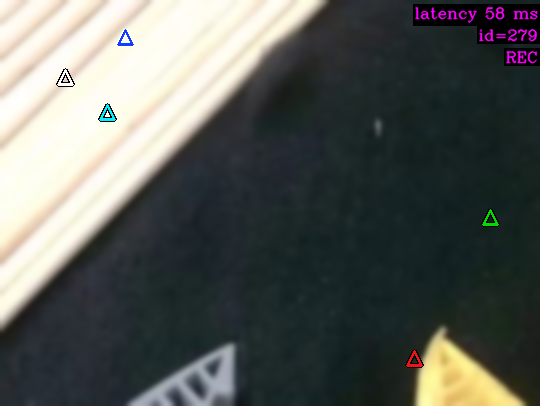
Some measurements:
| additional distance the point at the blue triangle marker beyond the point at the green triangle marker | 2.6cm |
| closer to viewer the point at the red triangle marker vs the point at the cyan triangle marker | The point at the red triangle marker |
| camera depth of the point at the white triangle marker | 18.9cm |
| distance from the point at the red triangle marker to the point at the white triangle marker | 10.8cm |
